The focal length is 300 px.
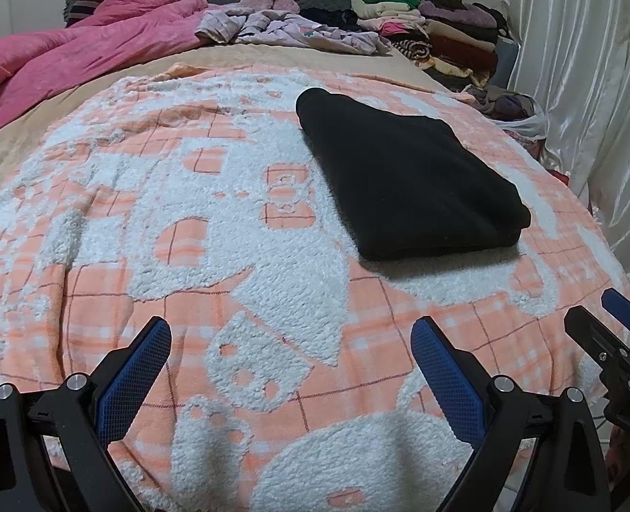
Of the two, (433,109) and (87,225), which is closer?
(87,225)

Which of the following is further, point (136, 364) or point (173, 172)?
point (173, 172)

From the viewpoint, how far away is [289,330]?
192mm

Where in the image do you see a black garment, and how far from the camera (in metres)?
[410,183], 0.242 metres

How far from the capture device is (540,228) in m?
0.323

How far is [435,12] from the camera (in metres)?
1.247

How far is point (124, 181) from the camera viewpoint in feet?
0.852

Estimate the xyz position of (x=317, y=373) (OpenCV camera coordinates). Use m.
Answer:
(0.002, 0.075, 0.179)

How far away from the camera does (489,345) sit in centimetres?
20.8

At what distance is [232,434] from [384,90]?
27.23 inches

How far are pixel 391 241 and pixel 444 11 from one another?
6.446 feet

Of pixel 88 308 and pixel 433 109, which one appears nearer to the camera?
pixel 88 308

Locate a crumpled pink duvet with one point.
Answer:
(24, 73)

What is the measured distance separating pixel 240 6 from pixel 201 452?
1.875 meters

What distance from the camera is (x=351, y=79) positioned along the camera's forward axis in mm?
616

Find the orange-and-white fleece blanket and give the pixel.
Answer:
(203,232)

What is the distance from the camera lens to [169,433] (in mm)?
137

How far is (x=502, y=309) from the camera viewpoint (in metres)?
0.230

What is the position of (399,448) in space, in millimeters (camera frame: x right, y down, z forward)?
(56, 122, 154)

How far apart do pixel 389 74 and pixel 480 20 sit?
140.0 centimetres
